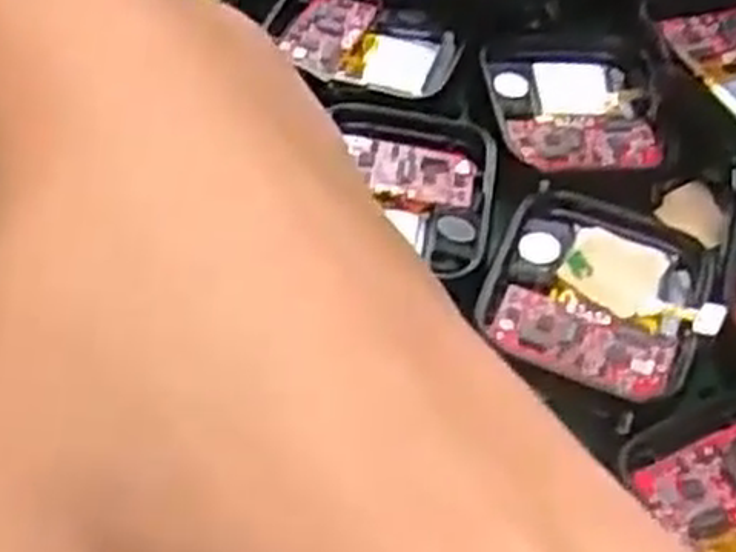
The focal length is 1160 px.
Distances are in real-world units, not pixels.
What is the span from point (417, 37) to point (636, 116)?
0.05m

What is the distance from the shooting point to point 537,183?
0.23 meters

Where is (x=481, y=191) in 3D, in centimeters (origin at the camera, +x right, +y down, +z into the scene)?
(2.2, -1.7, 22.9)

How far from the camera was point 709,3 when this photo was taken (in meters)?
0.26

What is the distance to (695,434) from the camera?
0.20 metres

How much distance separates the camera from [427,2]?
0.26 meters

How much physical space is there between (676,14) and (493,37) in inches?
1.51

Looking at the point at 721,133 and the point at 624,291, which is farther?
the point at 721,133

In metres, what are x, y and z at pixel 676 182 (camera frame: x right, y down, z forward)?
(0.061, -0.019, 0.238)

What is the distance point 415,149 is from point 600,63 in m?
0.05

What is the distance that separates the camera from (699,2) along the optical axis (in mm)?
256

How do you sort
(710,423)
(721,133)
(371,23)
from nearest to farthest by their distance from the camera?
(710,423), (721,133), (371,23)

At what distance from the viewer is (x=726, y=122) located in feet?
0.77

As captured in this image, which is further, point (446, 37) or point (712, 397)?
point (446, 37)

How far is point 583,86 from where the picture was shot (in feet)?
0.83

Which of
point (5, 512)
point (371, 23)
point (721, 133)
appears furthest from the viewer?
point (371, 23)

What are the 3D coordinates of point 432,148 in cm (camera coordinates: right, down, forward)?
(1.3, -2.5, 23.3)

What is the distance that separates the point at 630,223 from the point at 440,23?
0.07 metres

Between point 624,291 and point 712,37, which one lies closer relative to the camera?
point 624,291

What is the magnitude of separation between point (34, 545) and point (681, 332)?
0.421 ft

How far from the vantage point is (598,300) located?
8.31 inches

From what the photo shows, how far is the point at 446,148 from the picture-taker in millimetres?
232
